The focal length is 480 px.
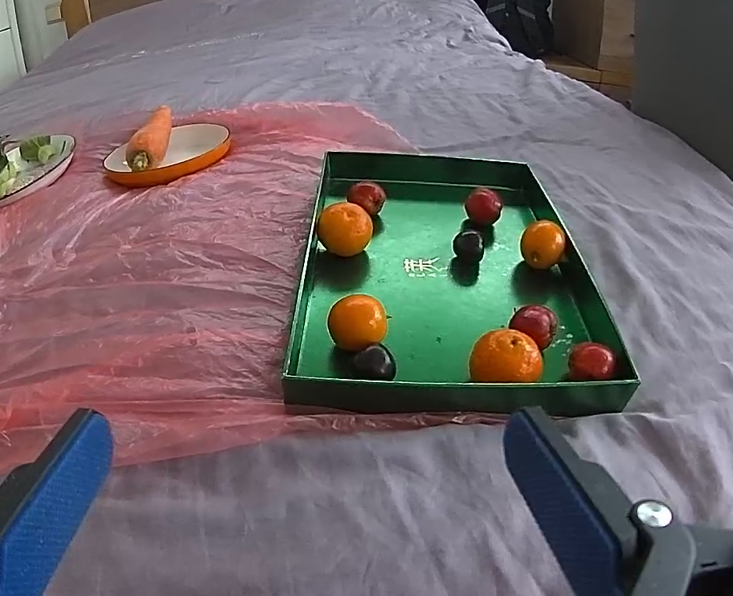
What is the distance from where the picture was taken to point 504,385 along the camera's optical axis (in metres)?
0.26

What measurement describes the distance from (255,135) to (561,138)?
422 millimetres

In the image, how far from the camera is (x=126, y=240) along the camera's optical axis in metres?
0.40

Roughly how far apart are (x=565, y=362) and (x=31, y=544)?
31.9 cm

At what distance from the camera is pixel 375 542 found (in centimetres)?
21.1

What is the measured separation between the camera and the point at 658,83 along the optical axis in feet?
2.23

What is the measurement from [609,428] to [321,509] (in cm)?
17.7

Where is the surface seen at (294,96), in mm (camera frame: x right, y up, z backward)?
(-115, 335, -750)

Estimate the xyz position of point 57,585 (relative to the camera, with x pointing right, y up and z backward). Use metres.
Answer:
(-0.148, -0.148, -0.174)

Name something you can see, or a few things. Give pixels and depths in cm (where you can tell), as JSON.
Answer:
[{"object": "orange-rimmed plate", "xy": [196, 161], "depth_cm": 52.2}, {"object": "carrot", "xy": [152, 137], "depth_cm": 52.2}, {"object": "green tray", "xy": [447, 296], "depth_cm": 36.3}, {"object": "grey chair", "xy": [715, 82]}, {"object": "patterned plate", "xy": [43, 174]}]

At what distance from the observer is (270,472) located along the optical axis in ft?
0.79

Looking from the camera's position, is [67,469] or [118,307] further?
[118,307]

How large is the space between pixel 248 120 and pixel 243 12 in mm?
896

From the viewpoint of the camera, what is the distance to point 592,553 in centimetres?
7.0

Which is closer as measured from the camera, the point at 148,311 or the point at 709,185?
the point at 148,311

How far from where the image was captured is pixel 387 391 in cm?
26.5

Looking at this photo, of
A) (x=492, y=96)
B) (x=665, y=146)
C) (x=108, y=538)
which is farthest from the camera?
(x=492, y=96)

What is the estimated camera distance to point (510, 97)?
76.5 centimetres
